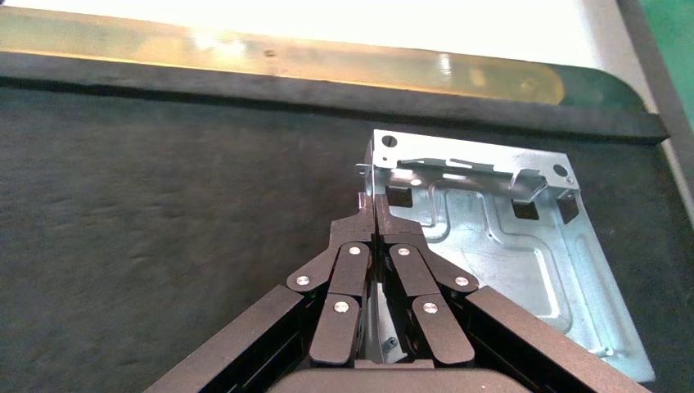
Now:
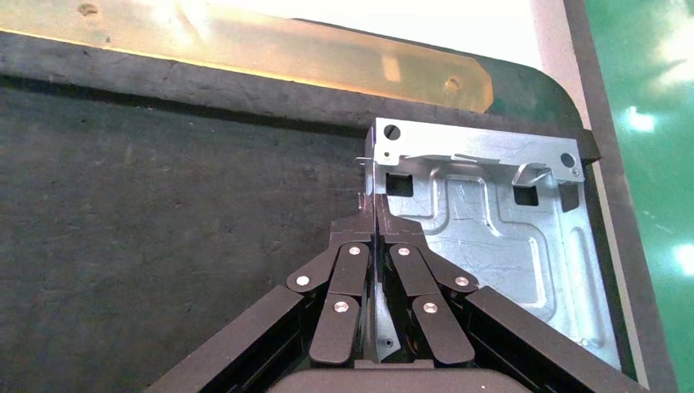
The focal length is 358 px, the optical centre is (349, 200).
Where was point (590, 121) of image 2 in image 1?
[656, 106]
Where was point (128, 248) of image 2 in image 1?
[310, 202]
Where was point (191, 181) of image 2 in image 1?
[346, 159]
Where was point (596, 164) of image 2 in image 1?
[666, 142]
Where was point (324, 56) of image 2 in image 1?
[427, 72]
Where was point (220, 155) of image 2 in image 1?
[363, 141]
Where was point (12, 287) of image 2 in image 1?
[247, 224]
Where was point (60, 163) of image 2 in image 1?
[264, 148]
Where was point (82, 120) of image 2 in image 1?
[274, 122]
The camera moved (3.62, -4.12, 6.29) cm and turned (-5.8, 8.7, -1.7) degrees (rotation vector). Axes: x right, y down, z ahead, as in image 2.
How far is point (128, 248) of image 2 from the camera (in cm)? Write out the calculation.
Match in image 1: (310, 202)
Lens distortion: small
With the camera's turn undone = (310, 202) rotated by (5.8, -8.7, 1.7) degrees = (254, 163)
Disparity in x = 254 - 128 = 126 px
Pixels from centre = 254 - 349 = -95 px
Depth = (focal length · move right - pixels from centre · move ahead) / disparity = (358 · 3.62 - (-95) · 6.29) / 126 = (1295.96 - (-597.55)) / 126 = 1893.51 / 126 = 15.0 cm
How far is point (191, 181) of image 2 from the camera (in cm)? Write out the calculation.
Match in image 1: (346, 159)
Lens distortion: small
With the camera's turn undone = (346, 159) rotated by (5.8, -8.7, 1.7) degrees = (292, 120)
Disparity in x = 292 - 191 = 101 px
Pixels from centre = 292 - 349 = -57 px
Depth = (focal length · move right - pixels from centre · move ahead) / disparity = (358 · 3.62 - (-57) · 6.29) / 101 = (1295.96 - (-358.53)) / 101 = 1654.49 / 101 = 16.4 cm
